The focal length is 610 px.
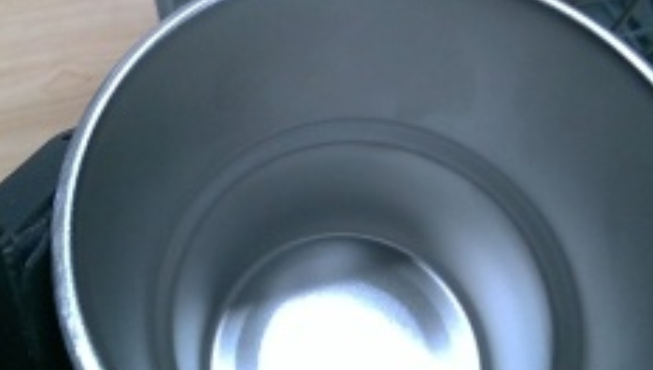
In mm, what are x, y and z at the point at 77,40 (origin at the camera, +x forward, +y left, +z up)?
(276, 116, 67)

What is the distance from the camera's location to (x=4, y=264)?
0.07 m

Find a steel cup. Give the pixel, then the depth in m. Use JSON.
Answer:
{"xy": [399, 267], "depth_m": 0.131}

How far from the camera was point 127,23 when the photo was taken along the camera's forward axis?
282 mm

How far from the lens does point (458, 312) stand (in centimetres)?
12.6

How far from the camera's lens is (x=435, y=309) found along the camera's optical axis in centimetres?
12.6

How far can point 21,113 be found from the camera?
25.6 centimetres

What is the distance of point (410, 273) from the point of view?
0.13 m

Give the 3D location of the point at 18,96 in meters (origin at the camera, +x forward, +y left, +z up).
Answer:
(0.259, 0.134, 0.038)

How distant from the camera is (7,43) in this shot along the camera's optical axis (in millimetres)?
271

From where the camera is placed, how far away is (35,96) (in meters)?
0.26
